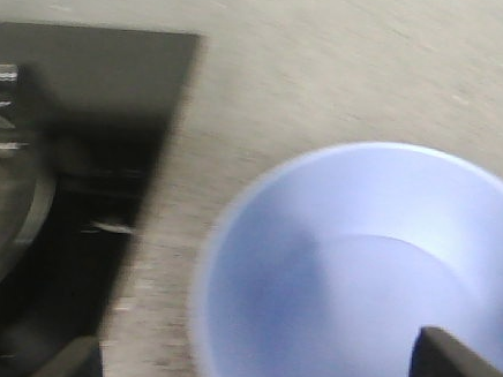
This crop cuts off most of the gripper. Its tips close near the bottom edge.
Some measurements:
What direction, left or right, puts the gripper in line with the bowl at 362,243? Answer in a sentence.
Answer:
Measured against the claw, the bowl at 362,243 lies right.
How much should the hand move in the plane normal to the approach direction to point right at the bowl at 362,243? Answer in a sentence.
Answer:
To center the bowl at 362,243 on the tool axis, the gripper moves 5.6 cm to the right and 4.6 cm down.
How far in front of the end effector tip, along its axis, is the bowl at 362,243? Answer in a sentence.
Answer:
In the pointing direction, the distance still to close between the jaws and the bowl at 362,243 is 17.5 cm.
